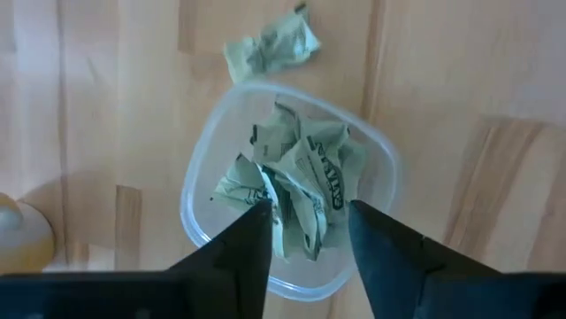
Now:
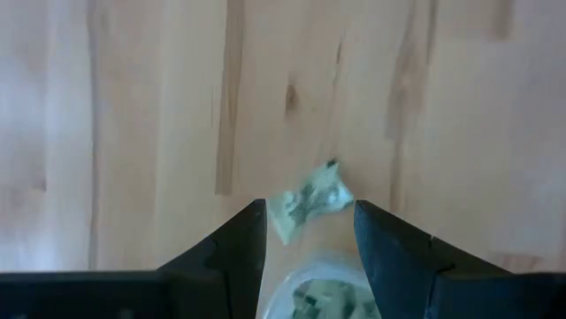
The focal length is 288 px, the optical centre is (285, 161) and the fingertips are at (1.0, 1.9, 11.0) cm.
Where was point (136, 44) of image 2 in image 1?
out of view
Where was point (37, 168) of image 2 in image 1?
out of view
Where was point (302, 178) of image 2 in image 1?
[266, 23]
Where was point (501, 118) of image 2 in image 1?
out of view
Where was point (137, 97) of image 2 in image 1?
out of view
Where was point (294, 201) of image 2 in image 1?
[254, 45]
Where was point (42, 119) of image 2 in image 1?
out of view
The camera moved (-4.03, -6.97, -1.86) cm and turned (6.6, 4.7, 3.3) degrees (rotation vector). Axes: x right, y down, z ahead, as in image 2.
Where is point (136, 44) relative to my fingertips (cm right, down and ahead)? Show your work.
Match in image 1: out of view, so can't triangulate
Depth ≈ 19.9 cm
Right of the camera ≈ -10.4 cm
Down from the camera ≈ -8.2 cm
Offset = (right, down, depth) - fingertips = (-10.4, -8.2, 19.9) - (1.0, 1.9, 11.0) = (-11.4, -10.1, 8.9) cm
If I closed now, would that point be between the fingertips? no
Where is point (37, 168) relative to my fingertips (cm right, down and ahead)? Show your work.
Match in image 1: out of view, so can't triangulate
Depth ≈ 21.3 cm
Right of the camera ≈ -18.7 cm
Down from the camera ≈ 0.5 cm
Offset = (right, down, depth) - fingertips = (-18.7, 0.5, 21.3) - (1.0, 1.9, 11.0) = (-19.7, -1.4, 10.3) cm
If I closed now, would that point be between the fingertips? no
